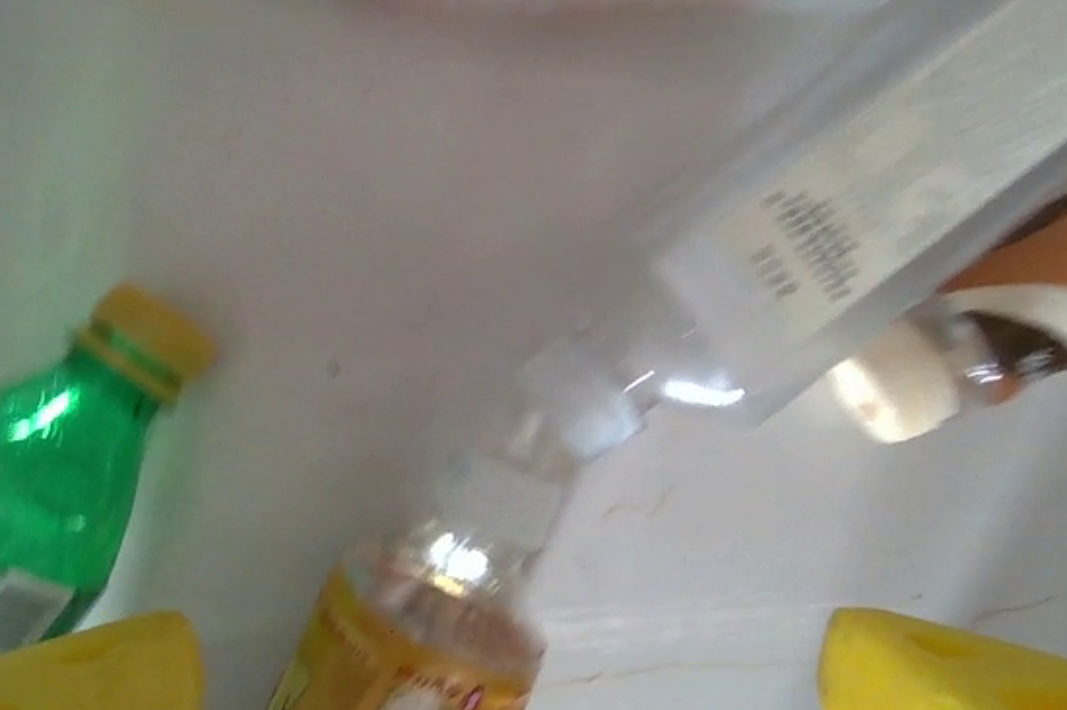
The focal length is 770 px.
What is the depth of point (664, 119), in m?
0.22
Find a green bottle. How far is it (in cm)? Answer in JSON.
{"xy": [4, 501], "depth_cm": 16.2}
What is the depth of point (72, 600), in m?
0.17
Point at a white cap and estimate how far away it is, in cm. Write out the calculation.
Pixel: (897, 387)
Opposite edges: (855, 419), (944, 354)
Size in the image = sqrt((944 - 855)^2 + (419 - 354)^2) = 110 px
Real size: about 3.0 cm
Distance = focal length * real size / size in the image = 770 * 3.0 / 110 = 21.0 cm
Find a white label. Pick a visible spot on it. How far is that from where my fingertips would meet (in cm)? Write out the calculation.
Where the fingertips would meet: at (508, 649), depth: about 9.4 cm
White label: at (1023, 84), depth: about 16.8 cm
Forward = object depth - fingertip depth = 16.8 - 9.4 = 7.4 cm
Right of the fingertips: about 11.6 cm
Down from the fingertips: about -9.7 cm
Total distance = sqrt(forward^2 + right^2 + down^2) = sqrt(7.4^2 + 11.6^2 + (-9.7)^2) = 16.8 cm
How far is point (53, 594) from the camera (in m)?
0.17
